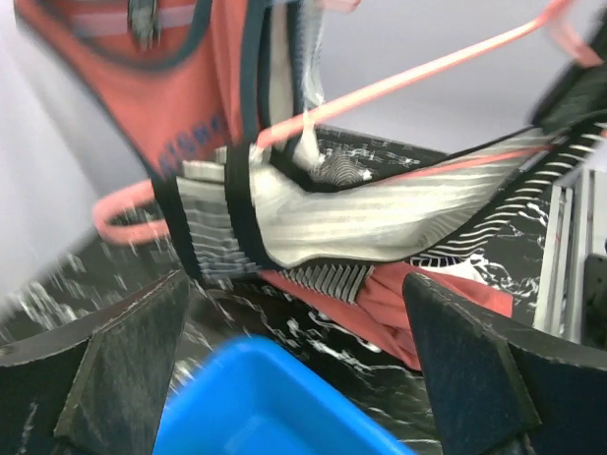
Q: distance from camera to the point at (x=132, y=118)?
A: The camera's distance to the point at (x=132, y=118) comes out to 0.471m.
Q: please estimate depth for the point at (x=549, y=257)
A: Measured from the camera, the point at (x=549, y=257) is 0.567m away.
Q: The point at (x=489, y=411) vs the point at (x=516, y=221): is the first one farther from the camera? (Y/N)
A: N.
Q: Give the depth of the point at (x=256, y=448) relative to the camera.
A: As far as I can tell, the point at (x=256, y=448) is 0.417m from the camera.
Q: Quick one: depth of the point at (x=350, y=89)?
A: The camera sees the point at (x=350, y=89) at a depth of 0.789m.
